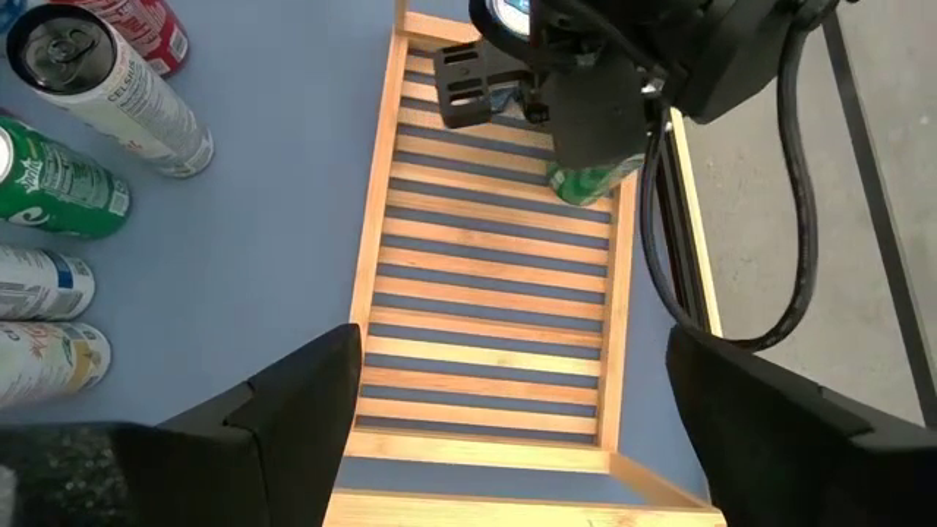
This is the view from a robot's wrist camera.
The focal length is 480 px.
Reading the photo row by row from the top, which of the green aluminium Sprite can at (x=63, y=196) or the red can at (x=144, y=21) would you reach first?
The red can.
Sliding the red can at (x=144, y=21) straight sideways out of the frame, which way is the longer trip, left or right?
Right.
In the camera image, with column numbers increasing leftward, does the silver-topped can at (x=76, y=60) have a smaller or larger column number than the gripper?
Larger.
